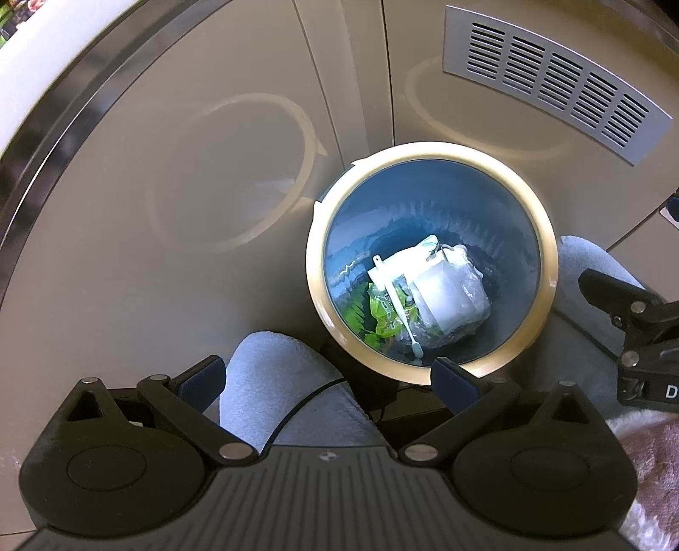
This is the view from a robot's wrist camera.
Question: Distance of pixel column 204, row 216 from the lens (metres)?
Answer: roughly 0.237 m

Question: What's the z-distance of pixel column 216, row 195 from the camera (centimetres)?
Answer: roughly 23.8 cm

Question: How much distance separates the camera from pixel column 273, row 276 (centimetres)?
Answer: roughly 39.0 cm

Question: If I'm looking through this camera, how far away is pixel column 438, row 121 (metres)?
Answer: roughly 0.339 m

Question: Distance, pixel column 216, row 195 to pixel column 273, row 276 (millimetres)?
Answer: roughly 165 mm

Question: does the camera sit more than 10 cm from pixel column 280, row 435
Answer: yes

